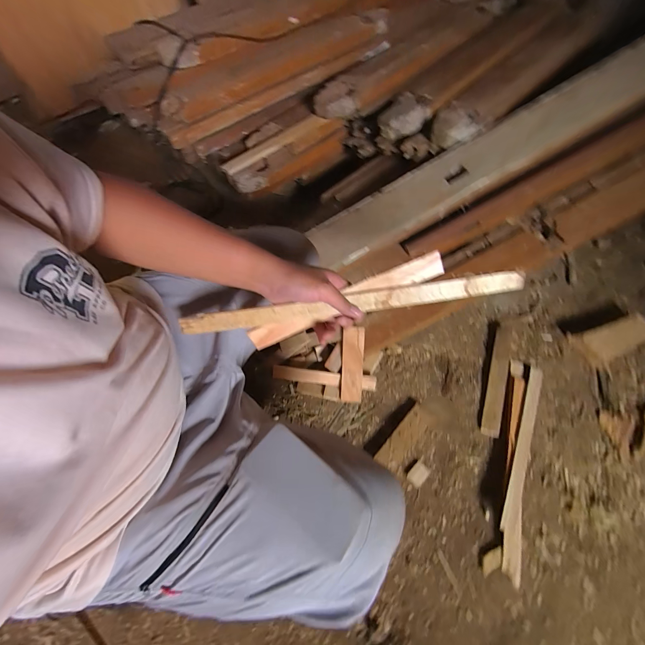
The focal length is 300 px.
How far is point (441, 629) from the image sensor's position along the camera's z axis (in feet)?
1.830

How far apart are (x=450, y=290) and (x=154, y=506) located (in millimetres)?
456

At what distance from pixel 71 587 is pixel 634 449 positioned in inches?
41.10

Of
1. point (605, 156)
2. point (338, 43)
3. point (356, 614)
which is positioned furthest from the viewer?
point (338, 43)

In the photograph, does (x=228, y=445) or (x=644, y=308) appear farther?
(x=644, y=308)

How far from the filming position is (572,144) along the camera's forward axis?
0.721 metres

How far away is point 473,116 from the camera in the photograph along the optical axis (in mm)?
749

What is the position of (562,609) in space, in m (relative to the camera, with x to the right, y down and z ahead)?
(0.449, 0.537, 0.563)

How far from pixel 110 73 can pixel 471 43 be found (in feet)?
3.712

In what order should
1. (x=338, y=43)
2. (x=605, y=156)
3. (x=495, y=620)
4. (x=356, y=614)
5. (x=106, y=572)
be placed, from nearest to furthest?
(x=106, y=572) → (x=356, y=614) → (x=495, y=620) → (x=605, y=156) → (x=338, y=43)

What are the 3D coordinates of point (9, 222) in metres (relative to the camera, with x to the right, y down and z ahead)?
(-0.205, -0.066, 0.197)

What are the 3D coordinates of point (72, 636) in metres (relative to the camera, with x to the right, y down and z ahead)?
(-0.475, 0.597, 0.572)

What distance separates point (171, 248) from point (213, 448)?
26.4 cm

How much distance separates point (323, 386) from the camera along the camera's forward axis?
31.07 inches

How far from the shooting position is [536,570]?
0.595 metres

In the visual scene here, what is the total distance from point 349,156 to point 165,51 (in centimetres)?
63.0

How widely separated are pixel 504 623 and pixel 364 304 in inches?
26.03

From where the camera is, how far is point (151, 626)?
1.893ft

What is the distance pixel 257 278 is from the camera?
39.6cm

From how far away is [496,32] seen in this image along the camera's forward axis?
92.8 centimetres

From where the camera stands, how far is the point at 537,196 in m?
0.775

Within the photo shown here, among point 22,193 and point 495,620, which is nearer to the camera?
point 22,193
